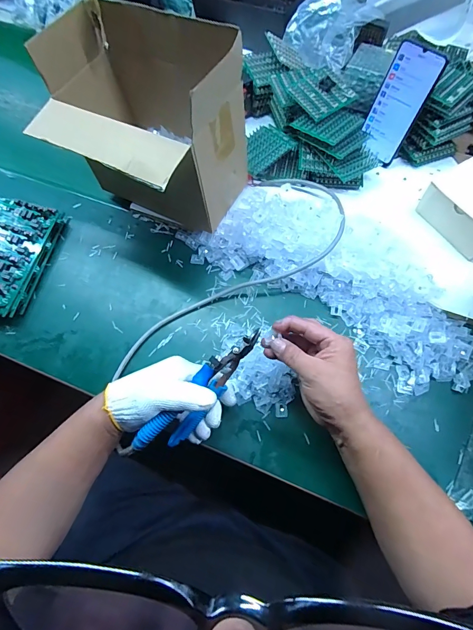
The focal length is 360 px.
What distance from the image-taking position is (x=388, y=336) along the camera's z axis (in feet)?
1.618

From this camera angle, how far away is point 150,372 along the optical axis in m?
0.423

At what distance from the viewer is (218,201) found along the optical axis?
549mm

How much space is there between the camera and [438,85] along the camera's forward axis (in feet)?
1.777

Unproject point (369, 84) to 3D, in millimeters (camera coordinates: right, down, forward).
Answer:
(218, -376, 582)

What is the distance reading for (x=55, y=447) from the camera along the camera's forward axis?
38.9 cm

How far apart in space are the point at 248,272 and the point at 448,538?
0.401m

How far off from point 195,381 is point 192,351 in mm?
113

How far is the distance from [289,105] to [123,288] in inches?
15.99

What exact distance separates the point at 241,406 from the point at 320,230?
0.277m

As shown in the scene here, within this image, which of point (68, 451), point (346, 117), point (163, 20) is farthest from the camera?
point (346, 117)

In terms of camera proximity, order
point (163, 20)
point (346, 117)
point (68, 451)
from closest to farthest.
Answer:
1. point (68, 451)
2. point (163, 20)
3. point (346, 117)

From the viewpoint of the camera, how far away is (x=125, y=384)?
414 mm

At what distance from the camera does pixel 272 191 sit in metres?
0.600

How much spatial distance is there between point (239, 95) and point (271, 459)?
1.561ft

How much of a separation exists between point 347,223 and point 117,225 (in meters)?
0.370

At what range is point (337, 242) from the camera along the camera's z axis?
0.520 m

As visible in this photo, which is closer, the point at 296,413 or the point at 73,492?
the point at 73,492

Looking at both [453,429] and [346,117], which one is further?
[346,117]

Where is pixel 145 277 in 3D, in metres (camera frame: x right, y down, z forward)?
(-0.143, -0.060, 0.563)

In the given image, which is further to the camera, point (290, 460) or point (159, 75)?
point (159, 75)

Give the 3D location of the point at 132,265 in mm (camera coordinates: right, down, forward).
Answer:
(-166, -79, 576)

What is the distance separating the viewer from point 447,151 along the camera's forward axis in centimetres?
60.8
